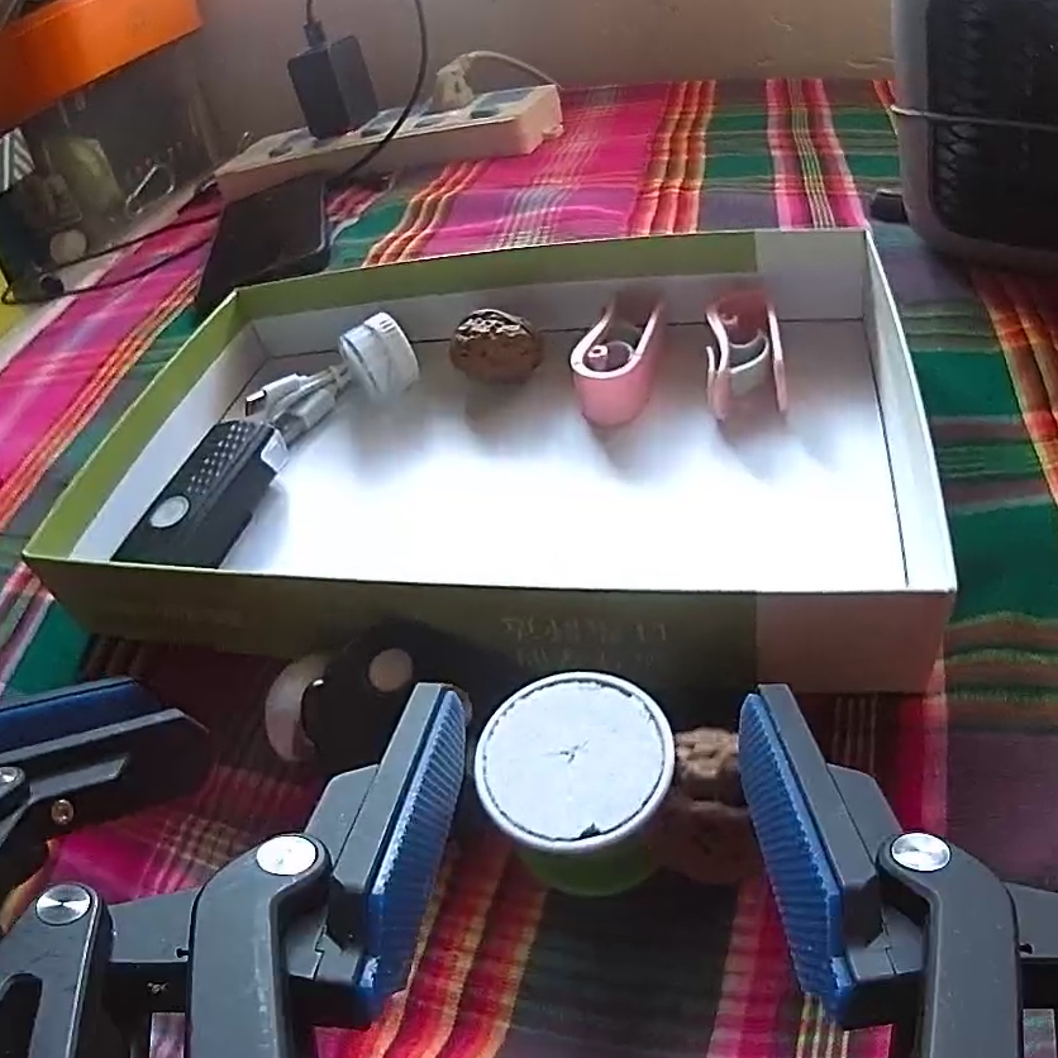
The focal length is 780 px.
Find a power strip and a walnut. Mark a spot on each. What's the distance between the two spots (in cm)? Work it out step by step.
Power strip: pixel (511, 119), depth ≈ 42.3 cm
Walnut: pixel (497, 347), depth ≈ 23.9 cm
Difference in the image plane ≈ 18.3 cm
Depth difference = 42.3 − 23.9 = 18.4 cm
Straight-line distance = √(difference in the image plane² + depth difference²) = √(18.3² + 18.4²) = 26.0 cm
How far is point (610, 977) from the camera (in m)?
0.12
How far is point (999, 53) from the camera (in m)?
0.21
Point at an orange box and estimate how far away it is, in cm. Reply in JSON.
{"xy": [104, 28], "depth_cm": 42.6}
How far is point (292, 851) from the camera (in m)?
0.08
